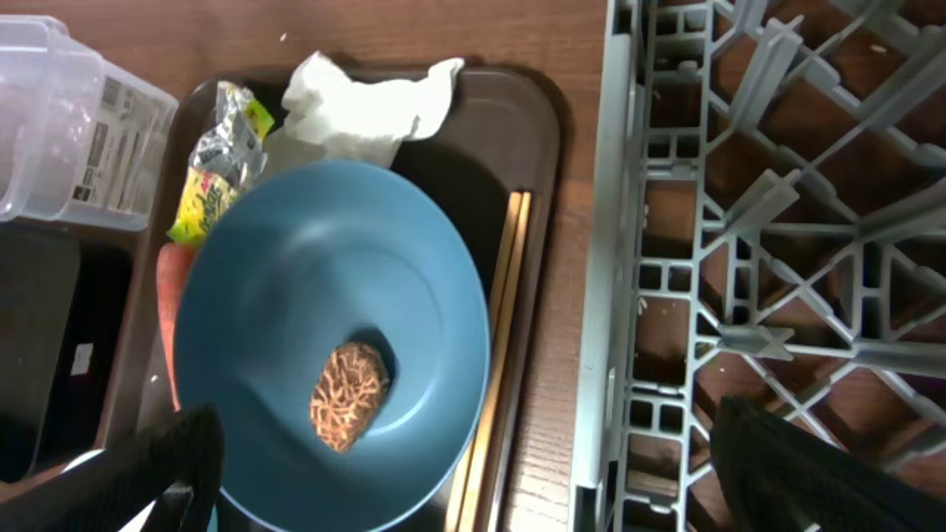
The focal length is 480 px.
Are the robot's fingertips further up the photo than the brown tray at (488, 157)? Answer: no
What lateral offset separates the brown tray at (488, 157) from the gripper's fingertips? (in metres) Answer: 0.011m to the right
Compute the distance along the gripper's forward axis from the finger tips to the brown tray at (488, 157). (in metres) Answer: roughly 0.217m
